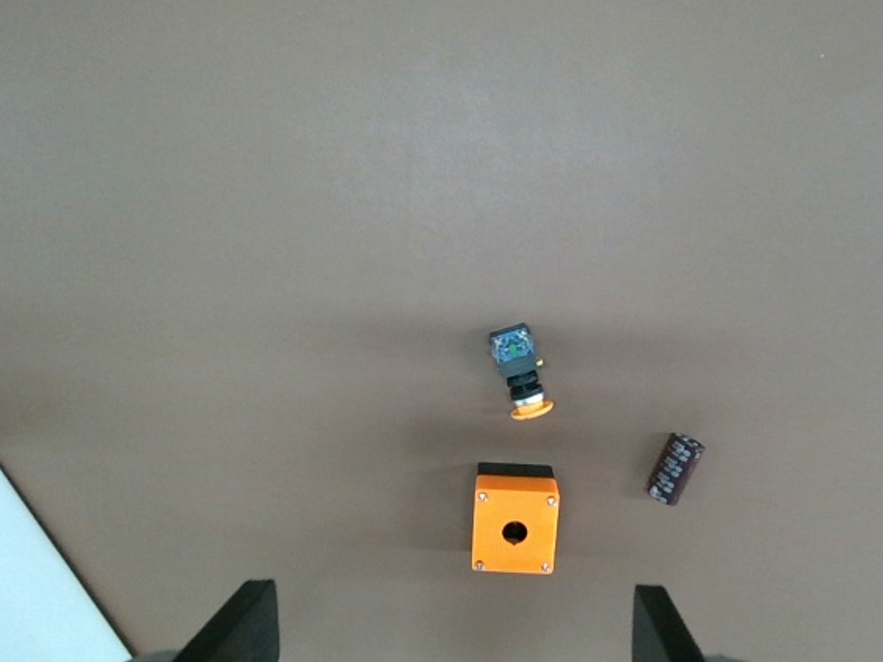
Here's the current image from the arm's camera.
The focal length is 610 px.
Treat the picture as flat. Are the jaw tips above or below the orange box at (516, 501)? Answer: below
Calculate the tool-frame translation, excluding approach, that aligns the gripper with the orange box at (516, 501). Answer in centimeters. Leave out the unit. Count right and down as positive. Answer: (+3, +8)
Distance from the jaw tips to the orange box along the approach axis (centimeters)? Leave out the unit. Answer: 35
